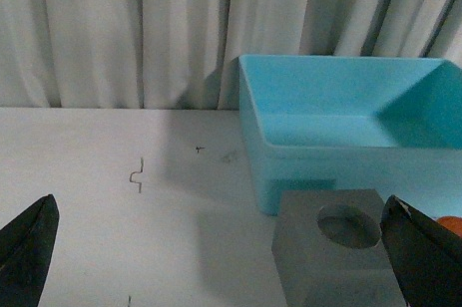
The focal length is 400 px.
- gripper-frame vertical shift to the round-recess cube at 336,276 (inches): down 7.2
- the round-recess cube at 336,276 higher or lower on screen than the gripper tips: lower
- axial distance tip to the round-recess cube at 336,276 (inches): 4.7
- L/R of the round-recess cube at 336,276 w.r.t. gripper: right
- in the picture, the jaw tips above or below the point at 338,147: below
